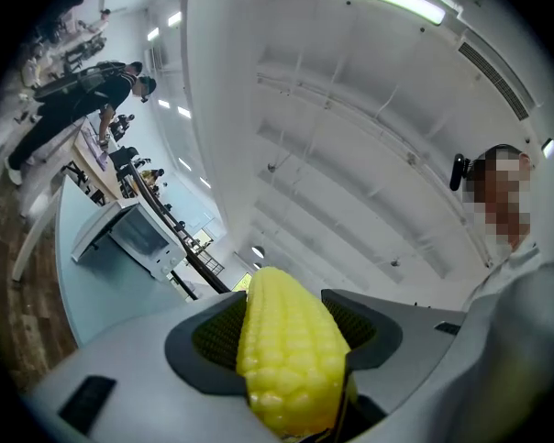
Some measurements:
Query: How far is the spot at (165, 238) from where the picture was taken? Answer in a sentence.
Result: From the lens, the spot at (165, 238) is about 68.4 cm away.
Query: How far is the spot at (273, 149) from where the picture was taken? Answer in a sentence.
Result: From the lens, the spot at (273, 149) is about 299.0 cm away.
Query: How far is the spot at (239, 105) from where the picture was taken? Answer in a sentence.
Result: From the lens, the spot at (239, 105) is about 210.7 cm away.
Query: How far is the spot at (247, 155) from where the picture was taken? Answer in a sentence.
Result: From the lens, the spot at (247, 155) is about 337.2 cm away.
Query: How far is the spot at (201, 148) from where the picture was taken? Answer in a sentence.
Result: From the lens, the spot at (201, 148) is about 220.2 cm away.
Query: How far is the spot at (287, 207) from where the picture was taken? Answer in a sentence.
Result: From the lens, the spot at (287, 207) is about 430.8 cm away.
